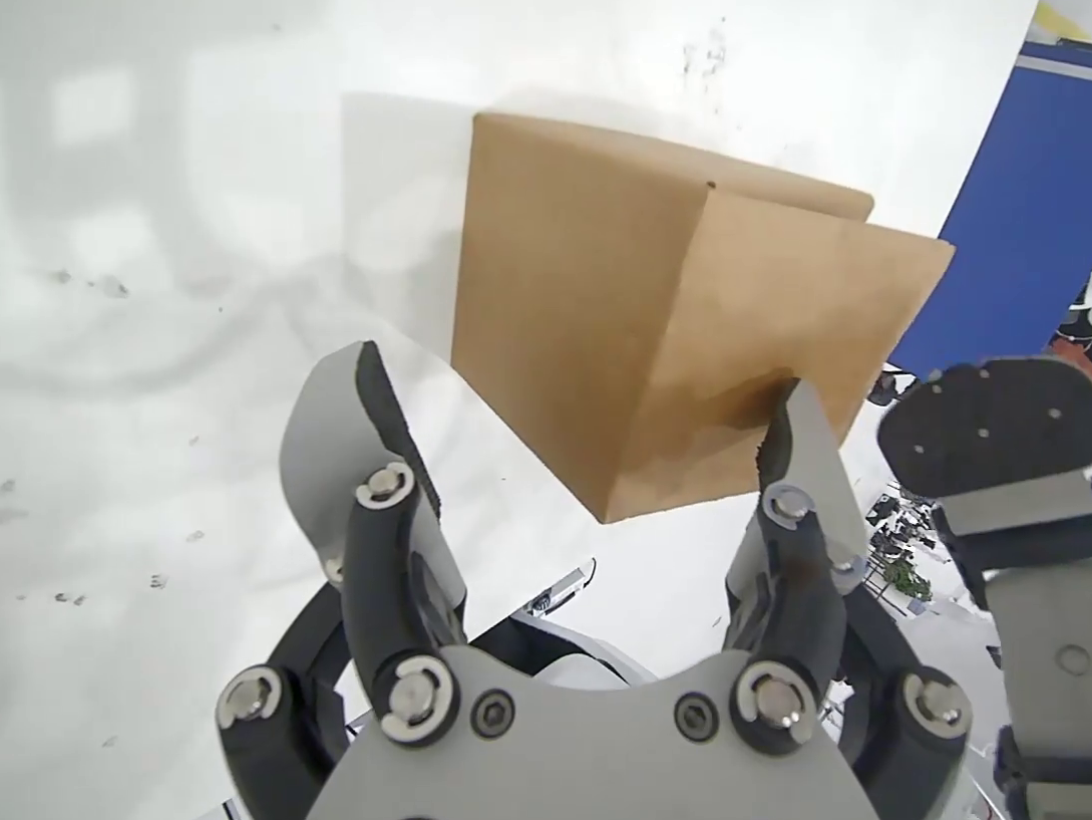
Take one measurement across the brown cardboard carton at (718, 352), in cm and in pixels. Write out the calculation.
Real size ~ 13.0 cm
Edge pixels: (456, 287), (868, 390)
Size in pixels = sqrt((868 - 456)**2 + (390 - 287)**2) = 425 px
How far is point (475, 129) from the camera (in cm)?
12.9
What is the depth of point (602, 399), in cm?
10.4
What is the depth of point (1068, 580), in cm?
13.3
